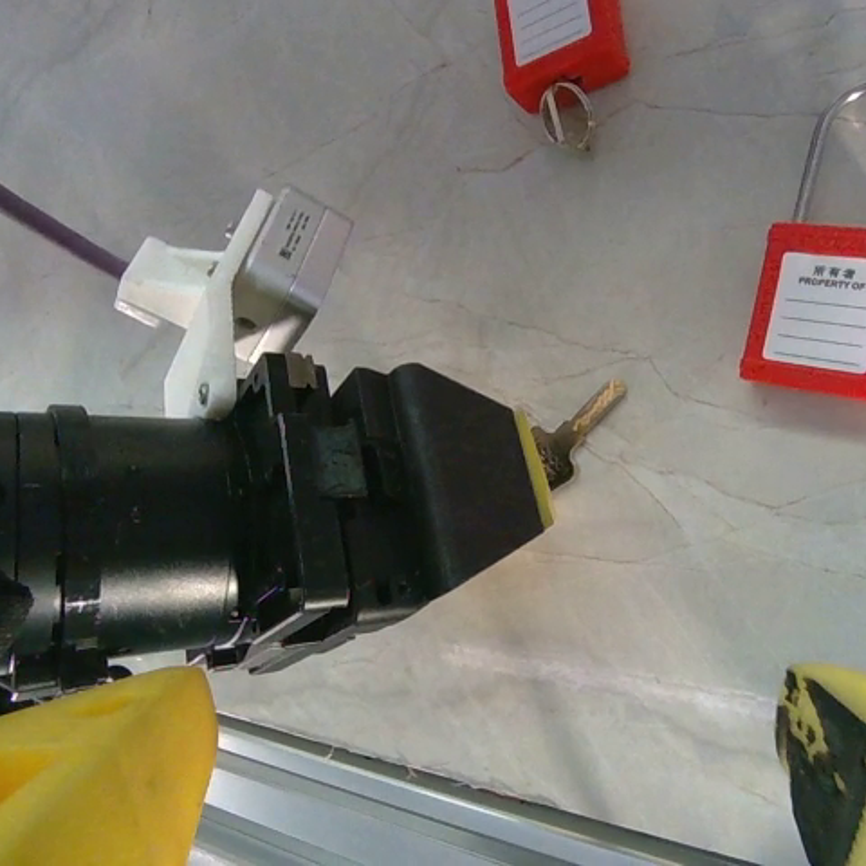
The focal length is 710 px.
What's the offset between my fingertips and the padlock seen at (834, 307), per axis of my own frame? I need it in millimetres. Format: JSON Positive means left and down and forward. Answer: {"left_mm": -93, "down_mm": -19, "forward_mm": 119}
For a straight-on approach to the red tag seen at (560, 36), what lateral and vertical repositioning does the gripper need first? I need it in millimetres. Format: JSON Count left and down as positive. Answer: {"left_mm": -23, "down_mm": -88}
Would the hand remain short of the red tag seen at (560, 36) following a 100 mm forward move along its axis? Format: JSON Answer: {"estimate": true}
